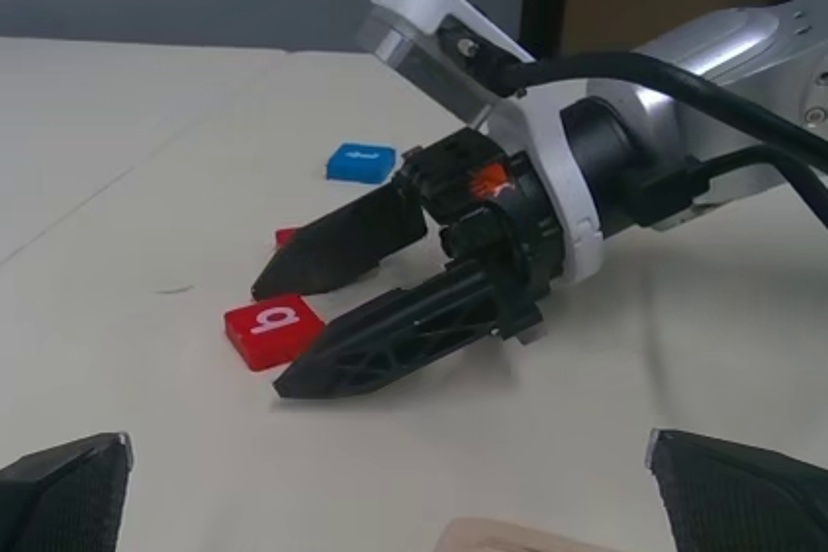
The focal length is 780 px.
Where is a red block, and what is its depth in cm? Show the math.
Position in the image: (271, 333)
Endpoints: (234, 344), (316, 317)
Size in the image = √((316 − 234)² + (344 − 317)²) = 86 px
Actual size ≈ 3.3 cm
Distance = focal length × actual size / size in the image = 780 × 3.3 / 86 = 29.9 cm
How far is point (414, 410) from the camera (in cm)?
26.6
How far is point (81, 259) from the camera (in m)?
0.368
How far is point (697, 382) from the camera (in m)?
0.280
